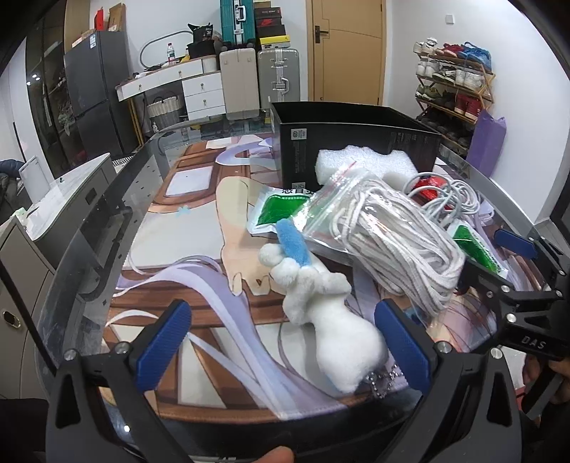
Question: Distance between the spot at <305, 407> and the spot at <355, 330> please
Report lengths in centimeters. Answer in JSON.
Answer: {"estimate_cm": 4.7}

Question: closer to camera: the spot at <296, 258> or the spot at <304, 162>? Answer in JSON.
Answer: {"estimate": "spot at <296, 258>"}

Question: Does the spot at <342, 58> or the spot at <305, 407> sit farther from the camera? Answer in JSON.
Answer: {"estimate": "spot at <342, 58>"}

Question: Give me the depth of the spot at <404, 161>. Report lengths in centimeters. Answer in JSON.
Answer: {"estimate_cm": 16.8}

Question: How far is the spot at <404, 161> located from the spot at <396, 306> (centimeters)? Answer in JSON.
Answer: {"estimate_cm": 13.7}

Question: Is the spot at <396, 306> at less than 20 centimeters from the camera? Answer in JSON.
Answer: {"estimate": true}

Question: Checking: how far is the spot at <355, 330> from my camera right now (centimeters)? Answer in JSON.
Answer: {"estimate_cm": 9.1}

